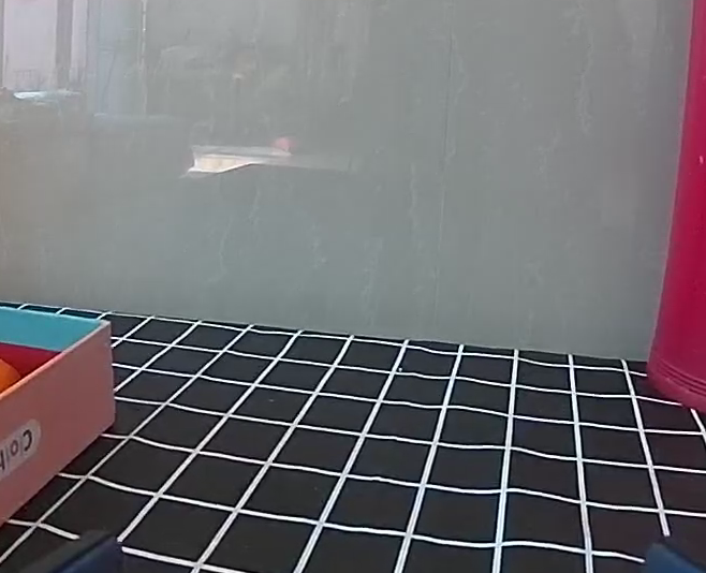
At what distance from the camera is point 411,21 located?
54.0 centimetres

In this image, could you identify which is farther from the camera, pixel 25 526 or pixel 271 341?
pixel 271 341

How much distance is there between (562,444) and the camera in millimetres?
402

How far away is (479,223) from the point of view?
0.562 metres

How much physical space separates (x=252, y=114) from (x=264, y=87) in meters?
0.022

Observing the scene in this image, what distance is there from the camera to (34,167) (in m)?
0.624

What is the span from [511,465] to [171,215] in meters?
0.348

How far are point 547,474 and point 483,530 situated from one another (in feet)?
0.205

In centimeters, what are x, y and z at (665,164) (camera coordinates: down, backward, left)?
(-8.8, -52.4, -21.6)

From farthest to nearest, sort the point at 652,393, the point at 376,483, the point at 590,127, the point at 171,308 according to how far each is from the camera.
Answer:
1. the point at 171,308
2. the point at 590,127
3. the point at 652,393
4. the point at 376,483

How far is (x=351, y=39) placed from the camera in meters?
0.551

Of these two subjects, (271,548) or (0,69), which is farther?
(0,69)

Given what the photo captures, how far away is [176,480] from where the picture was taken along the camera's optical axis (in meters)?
0.353

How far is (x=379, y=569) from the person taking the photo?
29.4 cm

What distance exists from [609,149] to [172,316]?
1.170ft

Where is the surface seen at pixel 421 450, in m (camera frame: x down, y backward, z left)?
(0.082, -0.394, -0.034)

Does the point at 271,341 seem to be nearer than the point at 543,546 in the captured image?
No

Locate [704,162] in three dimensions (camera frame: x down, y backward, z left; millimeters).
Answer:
(-77, -443, -209)

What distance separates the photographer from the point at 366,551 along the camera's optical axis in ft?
1.007

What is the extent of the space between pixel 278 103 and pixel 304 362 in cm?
19.5

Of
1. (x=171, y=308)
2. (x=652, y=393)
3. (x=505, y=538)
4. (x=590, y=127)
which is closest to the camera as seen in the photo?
(x=505, y=538)

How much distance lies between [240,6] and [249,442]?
0.331 metres

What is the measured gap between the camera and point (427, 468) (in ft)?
1.235
